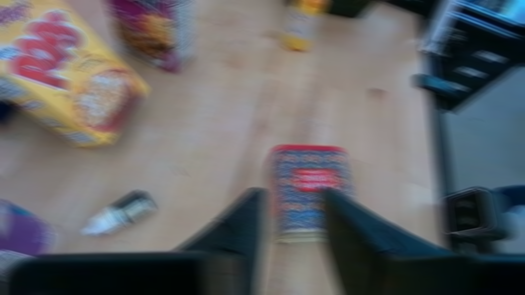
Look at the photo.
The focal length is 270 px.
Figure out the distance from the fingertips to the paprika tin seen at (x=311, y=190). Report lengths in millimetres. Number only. 124
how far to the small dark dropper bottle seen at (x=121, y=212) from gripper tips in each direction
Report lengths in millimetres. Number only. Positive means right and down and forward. -125, 64, 85
